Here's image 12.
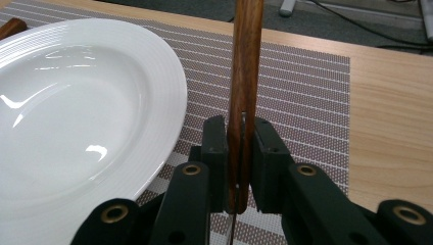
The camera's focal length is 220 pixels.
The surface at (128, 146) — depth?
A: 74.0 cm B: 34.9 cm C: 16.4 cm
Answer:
C: 16.4 cm
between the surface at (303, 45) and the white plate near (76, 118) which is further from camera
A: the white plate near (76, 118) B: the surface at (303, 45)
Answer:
B: the surface at (303, 45)
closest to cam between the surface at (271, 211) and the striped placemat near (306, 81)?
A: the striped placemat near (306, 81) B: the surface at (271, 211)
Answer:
B: the surface at (271, 211)
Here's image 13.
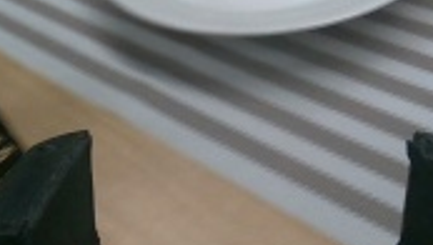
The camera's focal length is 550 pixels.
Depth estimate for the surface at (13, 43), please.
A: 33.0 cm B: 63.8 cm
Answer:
A: 33.0 cm
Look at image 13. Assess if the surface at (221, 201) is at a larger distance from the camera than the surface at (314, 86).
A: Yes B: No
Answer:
B: No
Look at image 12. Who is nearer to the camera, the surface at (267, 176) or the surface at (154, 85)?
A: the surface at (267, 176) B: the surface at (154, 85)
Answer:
A: the surface at (267, 176)
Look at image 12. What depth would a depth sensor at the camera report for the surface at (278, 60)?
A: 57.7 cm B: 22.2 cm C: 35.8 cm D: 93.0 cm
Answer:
B: 22.2 cm
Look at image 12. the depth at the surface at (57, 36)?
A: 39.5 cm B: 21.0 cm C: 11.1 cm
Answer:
B: 21.0 cm
